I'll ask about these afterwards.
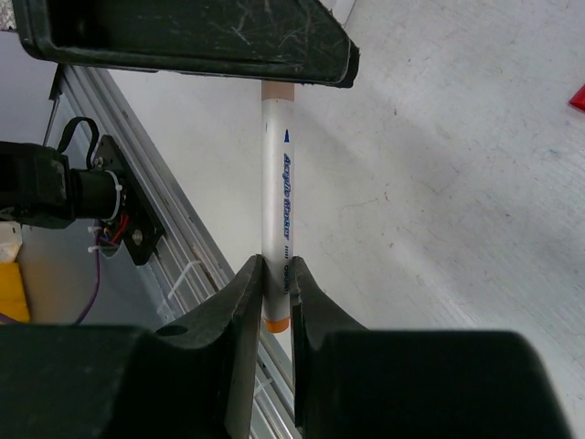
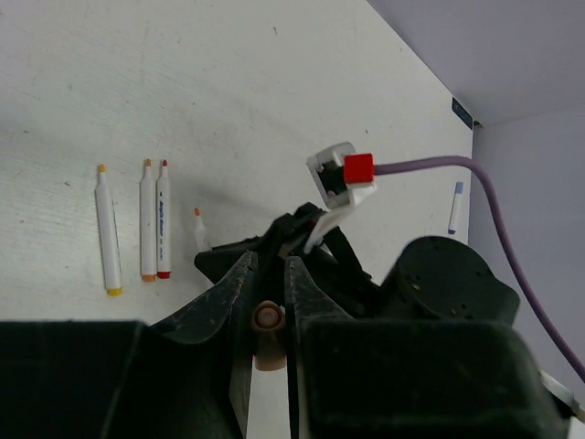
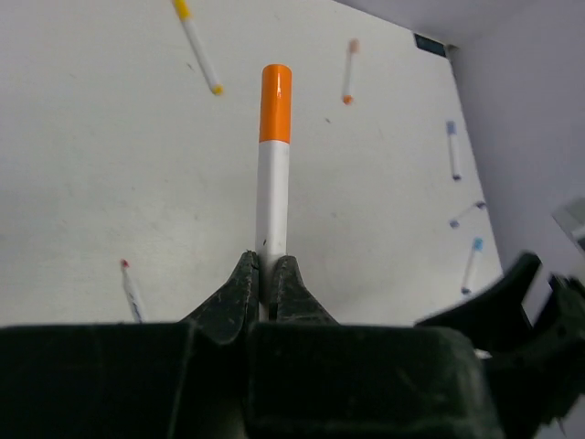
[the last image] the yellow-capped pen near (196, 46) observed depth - 42.5 centimeters
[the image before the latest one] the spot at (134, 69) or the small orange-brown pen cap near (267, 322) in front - the small orange-brown pen cap near (267, 322)
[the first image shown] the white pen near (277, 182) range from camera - 13.5 centimeters
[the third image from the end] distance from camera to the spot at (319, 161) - 28.2 centimeters
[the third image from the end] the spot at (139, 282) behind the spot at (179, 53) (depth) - 36.1 centimeters
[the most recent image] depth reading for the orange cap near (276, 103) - 13.9 centimeters
